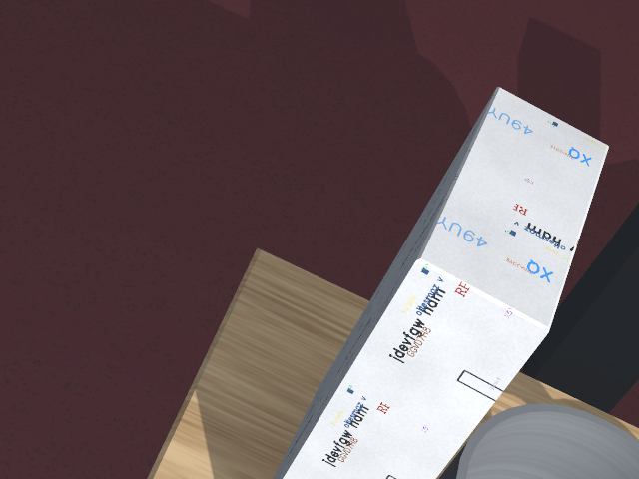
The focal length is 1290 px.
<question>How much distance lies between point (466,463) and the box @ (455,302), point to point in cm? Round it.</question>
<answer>7 cm.</answer>
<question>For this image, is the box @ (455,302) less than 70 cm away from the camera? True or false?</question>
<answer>True.</answer>
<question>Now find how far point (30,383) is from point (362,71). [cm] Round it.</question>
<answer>90 cm.</answer>
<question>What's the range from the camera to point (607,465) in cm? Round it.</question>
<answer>43 cm.</answer>
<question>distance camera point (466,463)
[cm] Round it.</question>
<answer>39 cm.</answer>
